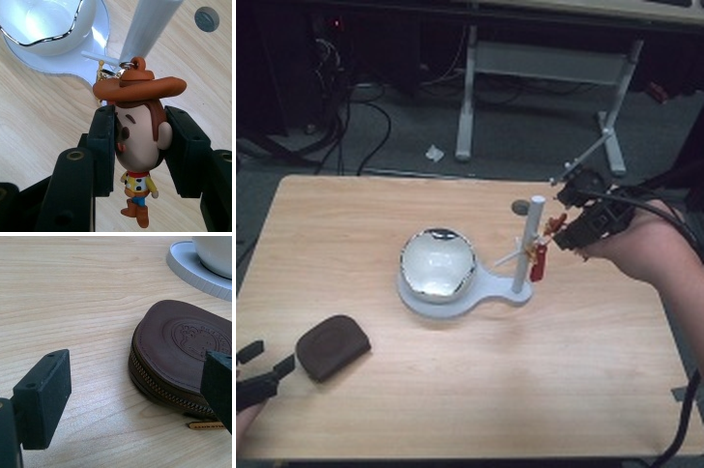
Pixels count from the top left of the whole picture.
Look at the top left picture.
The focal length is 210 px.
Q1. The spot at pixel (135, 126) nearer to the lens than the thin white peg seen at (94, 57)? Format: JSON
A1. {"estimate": true}

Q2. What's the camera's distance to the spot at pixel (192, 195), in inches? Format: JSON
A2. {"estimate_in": 3.2}

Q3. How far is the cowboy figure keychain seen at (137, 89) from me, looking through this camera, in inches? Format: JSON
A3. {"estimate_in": 3.5}

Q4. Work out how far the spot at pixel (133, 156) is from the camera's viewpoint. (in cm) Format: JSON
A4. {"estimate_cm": 9.2}

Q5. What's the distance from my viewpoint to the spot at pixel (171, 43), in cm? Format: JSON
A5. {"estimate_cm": 36.9}

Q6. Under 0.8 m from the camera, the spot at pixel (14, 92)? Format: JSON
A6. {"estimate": true}

